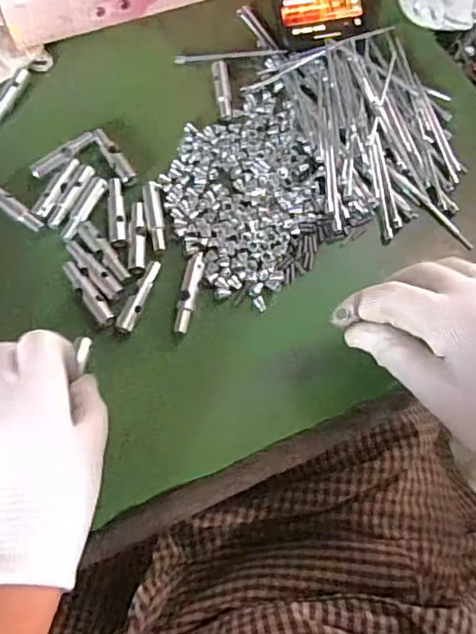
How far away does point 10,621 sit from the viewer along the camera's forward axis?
247mm

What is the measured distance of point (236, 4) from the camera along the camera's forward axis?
17.54 inches

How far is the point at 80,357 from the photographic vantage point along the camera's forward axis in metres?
0.33

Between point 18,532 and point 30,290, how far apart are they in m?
0.16

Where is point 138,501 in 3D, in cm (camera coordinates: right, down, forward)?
(-5.6, 10.2, 30.8)

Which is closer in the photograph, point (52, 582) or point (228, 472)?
point (52, 582)

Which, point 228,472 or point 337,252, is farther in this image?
point 337,252

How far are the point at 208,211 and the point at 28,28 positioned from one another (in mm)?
204

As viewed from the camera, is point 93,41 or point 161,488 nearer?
point 161,488

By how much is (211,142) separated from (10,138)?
15.0 centimetres

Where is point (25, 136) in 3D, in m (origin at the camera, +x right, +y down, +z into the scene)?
(-0.160, -0.136, 0.399)

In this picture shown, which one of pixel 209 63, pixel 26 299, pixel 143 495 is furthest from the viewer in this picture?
pixel 209 63

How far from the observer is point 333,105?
15.77 inches

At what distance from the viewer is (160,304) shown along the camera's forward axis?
1.158ft

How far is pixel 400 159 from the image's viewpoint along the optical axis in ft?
1.28

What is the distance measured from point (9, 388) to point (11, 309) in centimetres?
9.8

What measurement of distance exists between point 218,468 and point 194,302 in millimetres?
103

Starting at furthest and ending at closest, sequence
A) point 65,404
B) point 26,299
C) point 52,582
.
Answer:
point 26,299 → point 65,404 → point 52,582

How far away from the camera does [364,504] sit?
43.6cm

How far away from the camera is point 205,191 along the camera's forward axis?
15.01 inches

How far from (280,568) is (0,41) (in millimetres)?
467

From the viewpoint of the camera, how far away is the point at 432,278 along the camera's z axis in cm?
27.9

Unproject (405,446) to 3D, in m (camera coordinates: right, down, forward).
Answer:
(0.138, 0.105, 0.450)
